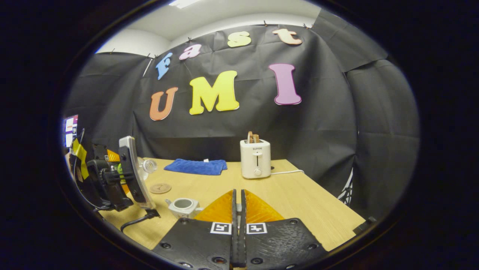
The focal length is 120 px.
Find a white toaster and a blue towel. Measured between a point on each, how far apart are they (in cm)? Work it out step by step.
White toaster: at (255, 152), depth ~ 48.6 cm
Blue towel: at (210, 168), depth ~ 64.4 cm
Gap in the image plane ~ 24.1 cm
Depth gap = 64.4 - 48.6 = 15.8 cm
Total distance = sqrt(gap in the image plane**2 + depth gap**2) = sqrt(24.1**2 + 15.8**2) = 28.8 cm
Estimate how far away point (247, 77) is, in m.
0.675
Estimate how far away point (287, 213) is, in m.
0.243
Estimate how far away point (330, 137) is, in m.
0.593
